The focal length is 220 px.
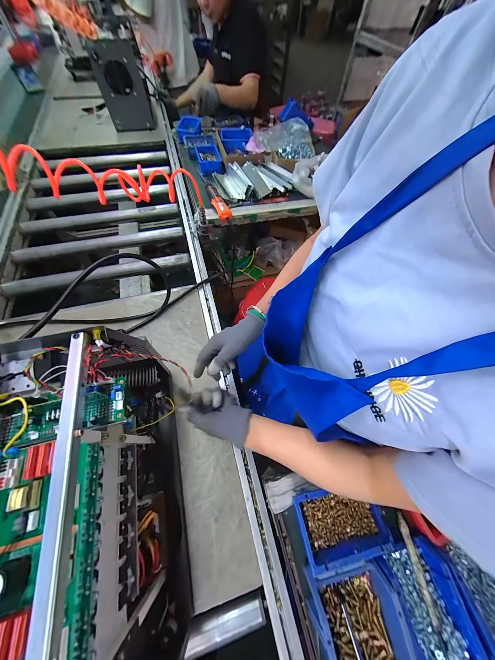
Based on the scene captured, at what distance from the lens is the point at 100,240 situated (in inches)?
31.55

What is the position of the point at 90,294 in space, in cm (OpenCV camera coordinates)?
(-102.2, -23.3, 142.3)

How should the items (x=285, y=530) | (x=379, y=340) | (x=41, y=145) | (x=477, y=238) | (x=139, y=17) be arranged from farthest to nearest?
(x=139, y=17)
(x=41, y=145)
(x=285, y=530)
(x=379, y=340)
(x=477, y=238)

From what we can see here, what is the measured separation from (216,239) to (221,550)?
47.59 inches

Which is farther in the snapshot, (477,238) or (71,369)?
(71,369)

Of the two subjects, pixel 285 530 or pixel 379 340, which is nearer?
pixel 379 340

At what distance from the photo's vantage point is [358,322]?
0.657 ft

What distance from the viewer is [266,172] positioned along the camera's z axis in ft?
3.070

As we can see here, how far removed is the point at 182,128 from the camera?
1.045m

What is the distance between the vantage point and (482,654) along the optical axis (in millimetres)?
316

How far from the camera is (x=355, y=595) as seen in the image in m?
0.358

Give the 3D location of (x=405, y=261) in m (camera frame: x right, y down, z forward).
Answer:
(0.118, -0.052, 0.164)

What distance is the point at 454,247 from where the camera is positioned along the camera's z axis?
13.8 centimetres

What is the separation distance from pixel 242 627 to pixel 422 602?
0.306 meters

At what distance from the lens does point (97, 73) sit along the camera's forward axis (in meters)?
1.150

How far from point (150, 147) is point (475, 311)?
1.569 m

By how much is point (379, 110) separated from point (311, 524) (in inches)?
22.71

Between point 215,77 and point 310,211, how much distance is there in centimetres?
115.2

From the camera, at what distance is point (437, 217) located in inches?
5.65

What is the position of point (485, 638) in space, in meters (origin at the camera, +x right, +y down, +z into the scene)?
(0.354, 0.457, 0.325)

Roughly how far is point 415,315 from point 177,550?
546 millimetres

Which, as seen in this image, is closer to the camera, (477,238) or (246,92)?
(477,238)

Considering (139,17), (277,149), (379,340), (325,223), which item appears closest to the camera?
(379,340)
